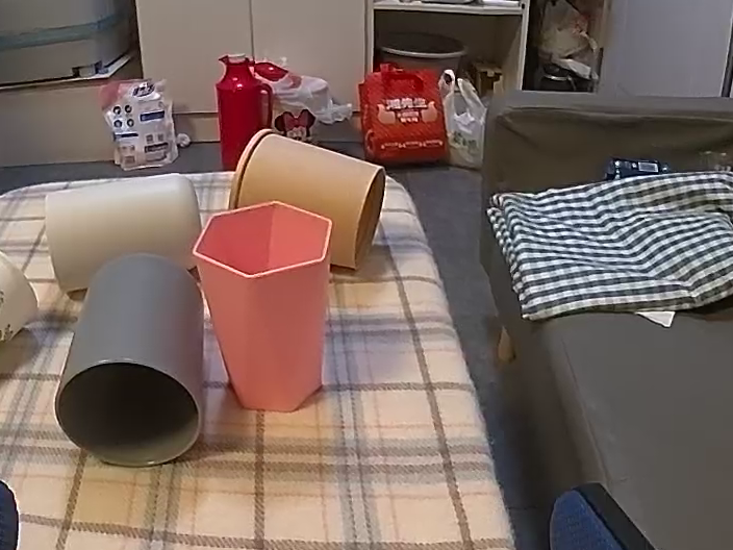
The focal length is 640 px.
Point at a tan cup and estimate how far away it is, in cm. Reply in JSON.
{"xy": [278, 169], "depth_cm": 42.0}
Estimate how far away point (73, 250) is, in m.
0.404
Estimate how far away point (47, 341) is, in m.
0.398
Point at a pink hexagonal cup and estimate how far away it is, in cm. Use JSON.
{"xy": [261, 300], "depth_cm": 29.1}
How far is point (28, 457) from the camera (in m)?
0.317
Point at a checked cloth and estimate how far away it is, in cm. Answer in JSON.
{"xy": [683, 240], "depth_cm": 75.7}
